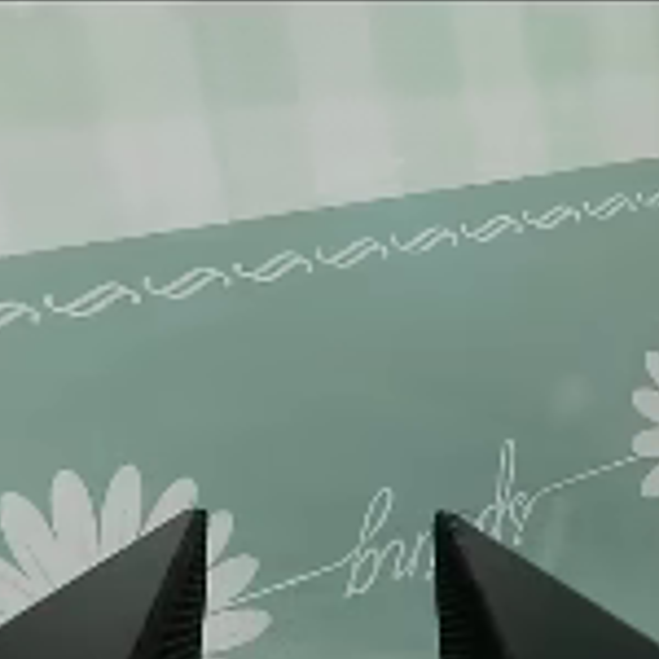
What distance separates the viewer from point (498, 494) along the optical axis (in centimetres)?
42.8

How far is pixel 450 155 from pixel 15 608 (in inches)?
9.34

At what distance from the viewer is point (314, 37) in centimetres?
39.9

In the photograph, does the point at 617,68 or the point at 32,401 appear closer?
the point at 32,401

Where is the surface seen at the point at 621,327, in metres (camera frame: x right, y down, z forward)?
(0.130, -0.001, 0.470)

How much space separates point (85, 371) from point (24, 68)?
0.099 metres

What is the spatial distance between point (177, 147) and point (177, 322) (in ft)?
0.199

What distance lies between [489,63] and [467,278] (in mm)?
91

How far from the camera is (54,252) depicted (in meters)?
0.342

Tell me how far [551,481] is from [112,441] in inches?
7.60

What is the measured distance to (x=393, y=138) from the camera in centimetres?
41.3

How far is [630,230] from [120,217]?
23.8cm

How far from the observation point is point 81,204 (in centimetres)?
34.8

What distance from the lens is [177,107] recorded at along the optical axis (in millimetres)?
368

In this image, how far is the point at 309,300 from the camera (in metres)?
0.389

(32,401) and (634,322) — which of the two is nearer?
(32,401)

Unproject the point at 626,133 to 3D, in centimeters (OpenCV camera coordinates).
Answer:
(13.3, -8.8, 48.0)

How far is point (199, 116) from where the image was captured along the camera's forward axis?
0.372m

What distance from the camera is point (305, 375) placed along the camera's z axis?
0.385 m

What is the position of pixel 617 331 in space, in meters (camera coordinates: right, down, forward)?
(0.128, 0.001, 0.468)
